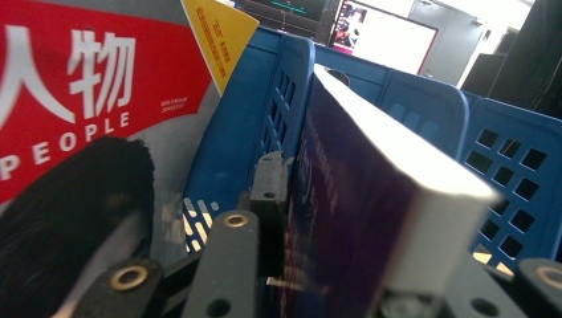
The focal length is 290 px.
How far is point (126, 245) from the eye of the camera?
0.142m

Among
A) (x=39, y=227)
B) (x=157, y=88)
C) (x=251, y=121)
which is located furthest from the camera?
(x=251, y=121)

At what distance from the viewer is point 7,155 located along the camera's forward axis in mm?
72

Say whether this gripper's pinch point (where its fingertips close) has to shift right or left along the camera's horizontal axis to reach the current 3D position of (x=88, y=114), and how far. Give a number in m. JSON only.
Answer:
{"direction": "left", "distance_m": 0.075}

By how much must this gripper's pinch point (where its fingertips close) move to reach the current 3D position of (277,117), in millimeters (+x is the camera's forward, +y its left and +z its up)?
(48, 12, 31)

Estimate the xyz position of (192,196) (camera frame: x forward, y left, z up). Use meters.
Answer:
(0.224, 0.069, -0.029)

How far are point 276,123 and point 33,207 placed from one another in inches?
4.35

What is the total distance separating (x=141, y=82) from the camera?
0.389 ft

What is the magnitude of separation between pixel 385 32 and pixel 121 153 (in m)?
1.888

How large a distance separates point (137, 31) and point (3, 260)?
8.3 cm

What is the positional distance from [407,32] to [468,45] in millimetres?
3648

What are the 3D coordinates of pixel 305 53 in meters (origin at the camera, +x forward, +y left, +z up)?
(0.118, -0.010, 0.043)

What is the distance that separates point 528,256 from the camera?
0.173 meters

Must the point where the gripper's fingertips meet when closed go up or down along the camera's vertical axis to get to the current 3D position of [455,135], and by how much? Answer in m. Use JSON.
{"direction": "up", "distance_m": 0.019}

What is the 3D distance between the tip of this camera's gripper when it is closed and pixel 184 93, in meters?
0.086

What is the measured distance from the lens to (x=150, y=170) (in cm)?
15.1

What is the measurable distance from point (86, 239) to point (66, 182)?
0.028 metres

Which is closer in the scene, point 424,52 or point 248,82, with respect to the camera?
point 248,82

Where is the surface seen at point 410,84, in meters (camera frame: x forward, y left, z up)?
(0.184, -0.083, 0.048)

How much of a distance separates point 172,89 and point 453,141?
0.466 ft

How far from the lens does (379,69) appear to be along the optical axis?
0.679ft

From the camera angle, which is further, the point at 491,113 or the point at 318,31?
the point at 318,31

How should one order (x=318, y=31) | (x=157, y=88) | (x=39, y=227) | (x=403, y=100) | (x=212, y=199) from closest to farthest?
(x=39, y=227) → (x=157, y=88) → (x=403, y=100) → (x=212, y=199) → (x=318, y=31)

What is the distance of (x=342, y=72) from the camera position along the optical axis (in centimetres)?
20.3

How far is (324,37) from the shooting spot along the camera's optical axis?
66.96 inches

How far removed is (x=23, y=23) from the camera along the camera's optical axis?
6.8 cm

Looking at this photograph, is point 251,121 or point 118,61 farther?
point 251,121
